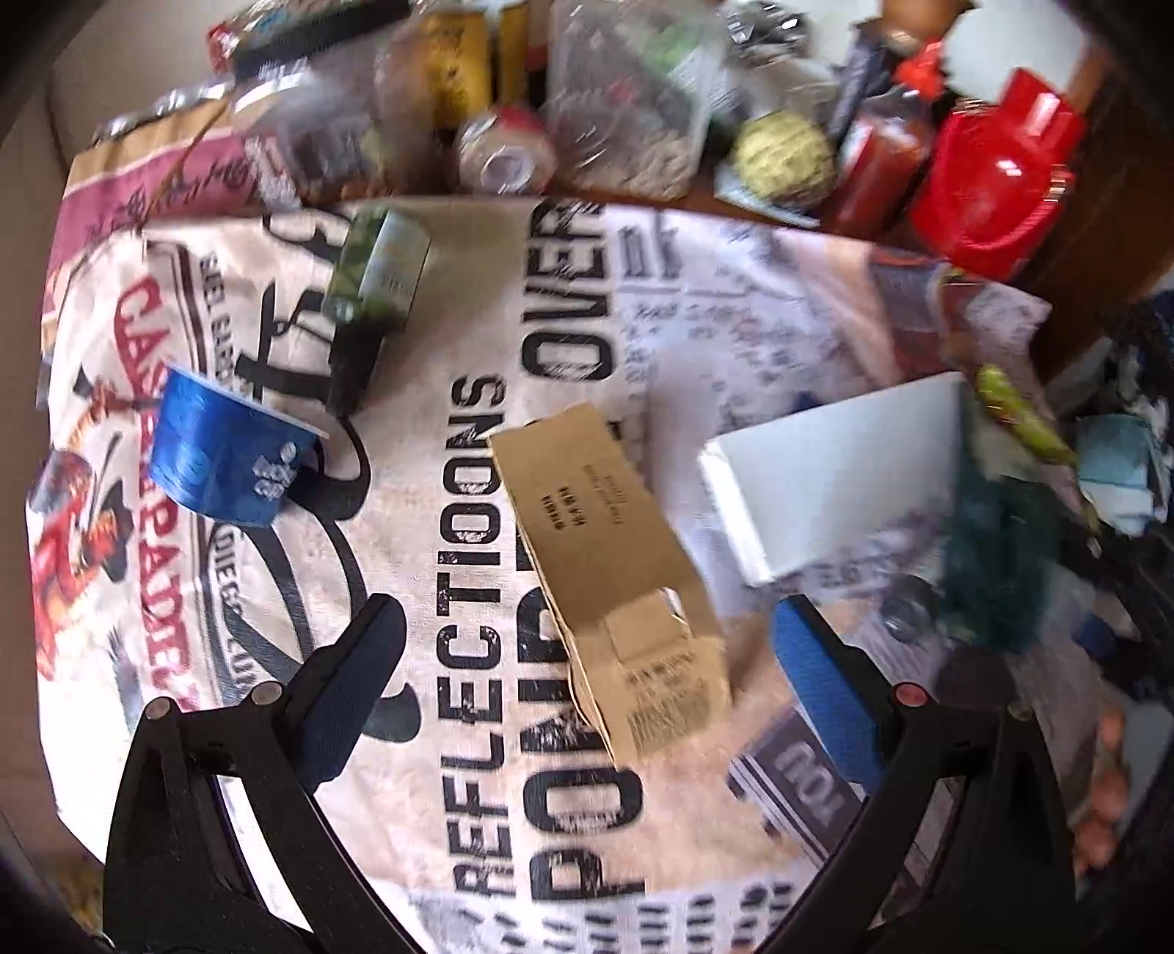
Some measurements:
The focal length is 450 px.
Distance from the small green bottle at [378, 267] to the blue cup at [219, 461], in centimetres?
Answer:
about 9.6 centimetres
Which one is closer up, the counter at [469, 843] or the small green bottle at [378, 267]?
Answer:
the counter
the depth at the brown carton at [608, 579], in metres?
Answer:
about 0.116 metres
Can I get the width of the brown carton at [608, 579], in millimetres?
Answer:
about 39 millimetres
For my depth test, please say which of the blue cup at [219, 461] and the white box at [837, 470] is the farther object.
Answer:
the white box
